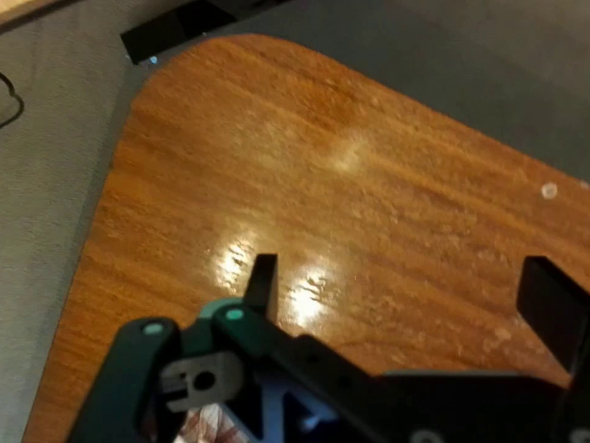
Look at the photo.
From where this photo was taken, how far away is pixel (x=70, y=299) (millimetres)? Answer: 517 millimetres
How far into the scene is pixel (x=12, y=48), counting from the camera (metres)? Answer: 1.276 metres
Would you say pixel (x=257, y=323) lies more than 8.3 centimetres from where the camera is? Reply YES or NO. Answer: YES
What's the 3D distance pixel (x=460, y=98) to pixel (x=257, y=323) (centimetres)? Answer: 130.4 centimetres
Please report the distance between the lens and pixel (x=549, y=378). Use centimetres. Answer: 51.4 centimetres
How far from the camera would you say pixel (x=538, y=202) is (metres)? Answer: 0.463 metres
